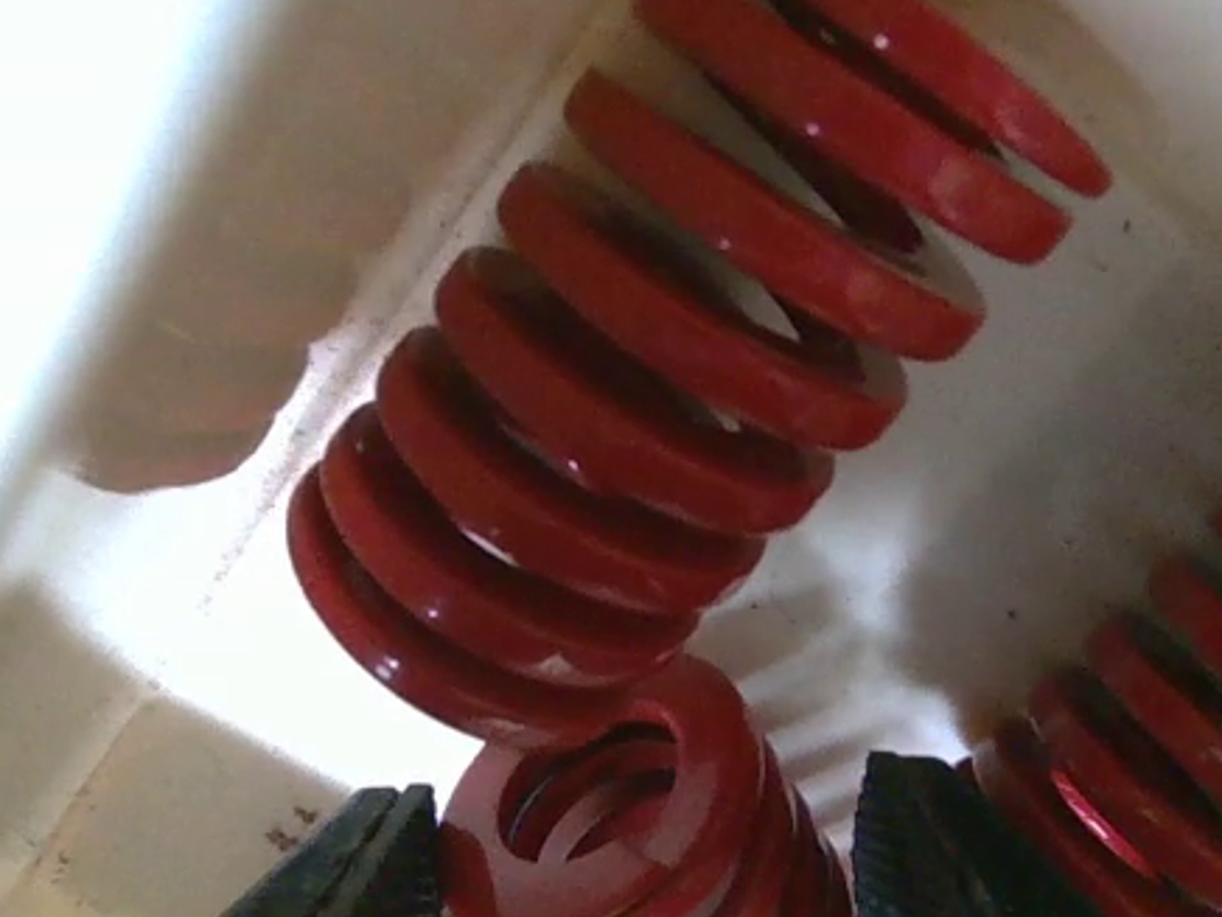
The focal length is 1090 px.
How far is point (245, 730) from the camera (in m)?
0.111
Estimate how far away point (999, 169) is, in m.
0.070
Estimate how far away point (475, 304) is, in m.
0.076
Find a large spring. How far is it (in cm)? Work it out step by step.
Position in the image: (570, 464)
Opposite edges: (376, 675), (930, 9)
Span in the image = sqrt((930 - 376)^2 + (675 - 9)^2) = 866 px
Physical span ≈ 5.9 cm
Depth = focal length * physical span / span in the image = 1090 * 5.9 / 866 = 7.4 cm
